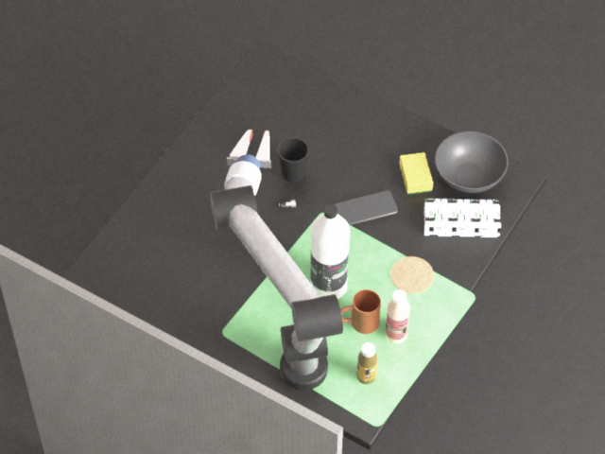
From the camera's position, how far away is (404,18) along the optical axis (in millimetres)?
5359

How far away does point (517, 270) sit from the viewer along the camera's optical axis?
15.733 ft

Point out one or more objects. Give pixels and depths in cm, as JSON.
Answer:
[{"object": "box", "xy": [461, 218], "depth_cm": 408.0}, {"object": "coaster", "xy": [411, 274], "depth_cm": 402.6}]

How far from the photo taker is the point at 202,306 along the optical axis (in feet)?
13.04

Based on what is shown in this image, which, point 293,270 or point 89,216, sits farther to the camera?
point 89,216

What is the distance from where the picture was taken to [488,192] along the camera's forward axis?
164.40 inches

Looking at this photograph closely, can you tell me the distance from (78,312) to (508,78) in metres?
2.04

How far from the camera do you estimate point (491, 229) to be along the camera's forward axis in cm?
407.0

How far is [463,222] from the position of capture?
407.2cm

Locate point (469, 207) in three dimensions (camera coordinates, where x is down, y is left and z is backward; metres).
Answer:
(-0.048, -0.411, -4.098)

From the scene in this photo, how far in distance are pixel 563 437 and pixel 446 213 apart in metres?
0.80

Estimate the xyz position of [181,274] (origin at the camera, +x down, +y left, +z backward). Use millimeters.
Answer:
(115, 294, -4029)

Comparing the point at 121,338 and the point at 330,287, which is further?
the point at 330,287

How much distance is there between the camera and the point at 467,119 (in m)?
5.12

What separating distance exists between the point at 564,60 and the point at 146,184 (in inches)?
66.06

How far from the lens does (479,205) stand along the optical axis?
4.10m

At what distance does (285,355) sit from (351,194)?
0.56 metres

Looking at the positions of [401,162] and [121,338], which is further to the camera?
[401,162]
